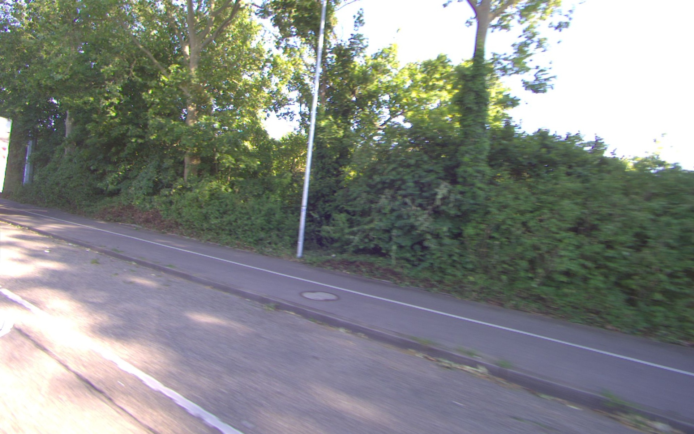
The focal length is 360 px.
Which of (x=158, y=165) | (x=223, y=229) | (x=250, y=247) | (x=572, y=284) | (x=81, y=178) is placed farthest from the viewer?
(x=81, y=178)

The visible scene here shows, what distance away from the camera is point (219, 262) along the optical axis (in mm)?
9352

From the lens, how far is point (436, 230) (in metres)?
8.50

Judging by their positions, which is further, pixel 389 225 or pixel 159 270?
pixel 389 225

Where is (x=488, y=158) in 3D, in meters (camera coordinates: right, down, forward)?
(3.67, -1.71, 9.36)

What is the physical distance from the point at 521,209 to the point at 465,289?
209 cm

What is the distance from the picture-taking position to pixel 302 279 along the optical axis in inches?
322

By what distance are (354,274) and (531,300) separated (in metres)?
4.24

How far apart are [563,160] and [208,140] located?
11.5 meters

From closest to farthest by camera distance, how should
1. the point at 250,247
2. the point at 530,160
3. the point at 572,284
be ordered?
the point at 572,284, the point at 530,160, the point at 250,247

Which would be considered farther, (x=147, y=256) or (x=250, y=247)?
(x=250, y=247)

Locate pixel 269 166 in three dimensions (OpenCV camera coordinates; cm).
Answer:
(-423, -310, 1915)

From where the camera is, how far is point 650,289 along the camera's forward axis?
21.0ft

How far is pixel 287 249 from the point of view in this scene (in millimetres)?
11329

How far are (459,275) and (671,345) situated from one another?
145 inches

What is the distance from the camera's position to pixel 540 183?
28.5 ft

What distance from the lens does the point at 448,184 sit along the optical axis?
10108 mm

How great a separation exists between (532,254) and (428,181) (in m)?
2.81

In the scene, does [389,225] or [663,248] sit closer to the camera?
[663,248]

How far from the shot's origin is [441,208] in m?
8.43

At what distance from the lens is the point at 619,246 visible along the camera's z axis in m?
6.65

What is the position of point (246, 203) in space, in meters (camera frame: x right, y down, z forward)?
(-4.04, -0.89, 14.11)

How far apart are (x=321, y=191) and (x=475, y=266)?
6.42m
